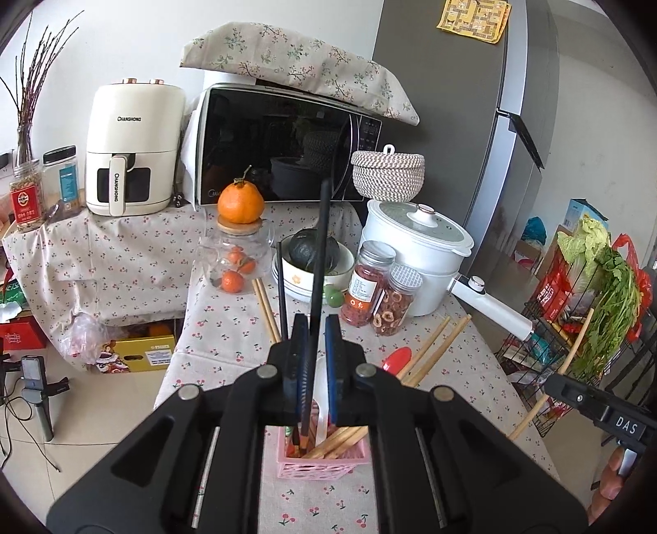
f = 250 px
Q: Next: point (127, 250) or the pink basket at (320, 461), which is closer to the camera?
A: The pink basket at (320, 461).
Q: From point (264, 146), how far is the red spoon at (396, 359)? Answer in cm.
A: 45.8 cm.
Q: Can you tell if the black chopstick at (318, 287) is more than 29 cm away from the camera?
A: No.
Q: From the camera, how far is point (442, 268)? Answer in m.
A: 0.408 m.
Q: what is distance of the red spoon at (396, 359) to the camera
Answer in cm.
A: 20.1 cm.
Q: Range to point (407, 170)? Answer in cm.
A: 46.0 cm.
